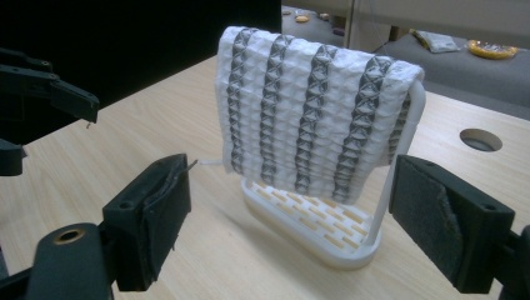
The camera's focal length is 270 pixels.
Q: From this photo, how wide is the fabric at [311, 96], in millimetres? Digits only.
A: 143
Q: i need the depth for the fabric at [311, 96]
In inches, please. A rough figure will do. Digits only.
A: 7
